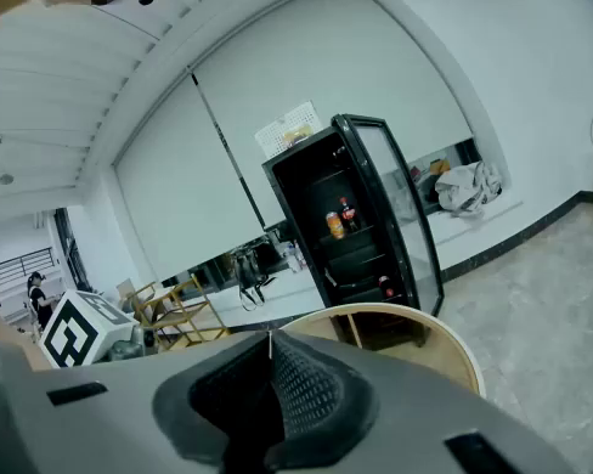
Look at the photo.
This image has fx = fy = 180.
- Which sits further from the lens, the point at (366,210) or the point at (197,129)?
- The point at (197,129) is further away.
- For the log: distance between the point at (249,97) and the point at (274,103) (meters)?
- They're about 0.24 metres apart.
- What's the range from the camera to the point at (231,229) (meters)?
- It's 1.56 metres away.
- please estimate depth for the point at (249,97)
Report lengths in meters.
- I'd say 1.28 metres.
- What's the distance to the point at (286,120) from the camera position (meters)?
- About 0.84 metres from the camera.
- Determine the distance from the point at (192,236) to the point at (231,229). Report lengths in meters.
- That's roughly 0.48 metres.
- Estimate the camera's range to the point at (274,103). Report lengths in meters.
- Somewhere near 1.25 metres.
